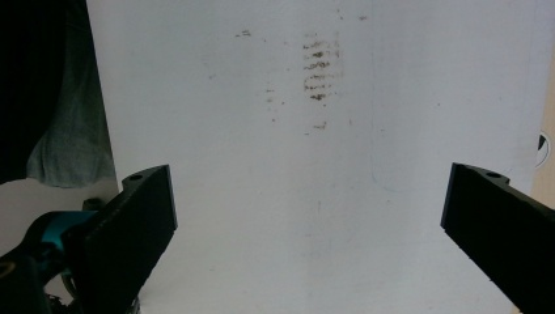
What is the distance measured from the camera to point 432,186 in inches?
13.74

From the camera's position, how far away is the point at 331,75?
0.314m

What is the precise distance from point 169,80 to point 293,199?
0.644 ft

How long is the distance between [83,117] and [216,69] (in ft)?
0.803

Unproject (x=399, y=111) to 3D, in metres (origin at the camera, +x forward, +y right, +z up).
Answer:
(0.327, 0.141, 0.052)

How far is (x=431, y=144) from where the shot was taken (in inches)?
13.26

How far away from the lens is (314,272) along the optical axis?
0.368 meters

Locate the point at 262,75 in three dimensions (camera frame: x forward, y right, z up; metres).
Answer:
(0.312, -0.016, 0.089)

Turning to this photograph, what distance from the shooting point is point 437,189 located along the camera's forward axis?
350 millimetres

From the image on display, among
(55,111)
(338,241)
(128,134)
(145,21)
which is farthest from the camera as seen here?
(55,111)

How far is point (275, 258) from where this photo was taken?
0.361m

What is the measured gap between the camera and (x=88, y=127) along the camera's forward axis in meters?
0.418

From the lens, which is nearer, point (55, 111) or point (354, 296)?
point (354, 296)

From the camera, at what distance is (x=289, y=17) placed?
0.300 meters

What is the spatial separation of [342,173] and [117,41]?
11.36 inches

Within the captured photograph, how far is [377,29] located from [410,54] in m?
0.046

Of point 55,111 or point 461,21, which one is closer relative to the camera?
point 461,21

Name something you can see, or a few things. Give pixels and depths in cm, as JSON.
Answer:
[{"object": "stained worktop", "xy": [314, 84], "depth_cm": 31.6}]
